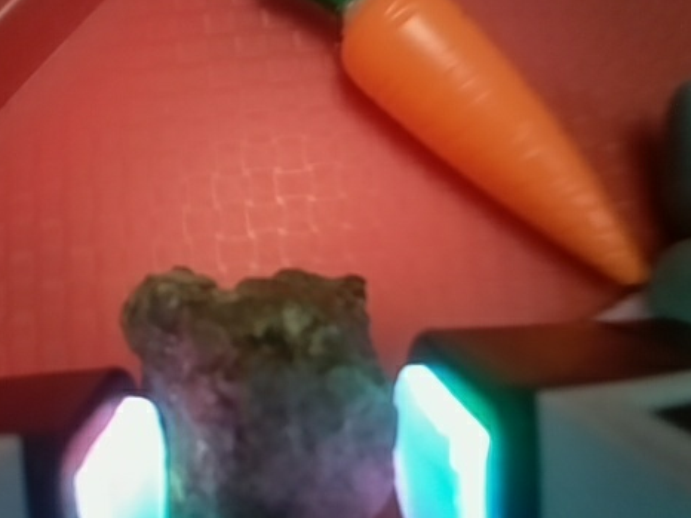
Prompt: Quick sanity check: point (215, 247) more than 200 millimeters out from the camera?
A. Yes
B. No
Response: B. No

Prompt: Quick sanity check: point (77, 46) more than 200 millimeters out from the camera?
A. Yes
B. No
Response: B. No

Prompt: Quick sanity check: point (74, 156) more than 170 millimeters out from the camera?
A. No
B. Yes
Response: A. No

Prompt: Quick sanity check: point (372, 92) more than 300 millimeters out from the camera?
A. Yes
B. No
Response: B. No

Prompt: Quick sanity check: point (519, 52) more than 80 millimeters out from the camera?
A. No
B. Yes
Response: B. Yes

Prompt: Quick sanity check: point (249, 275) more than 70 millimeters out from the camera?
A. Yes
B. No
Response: A. Yes

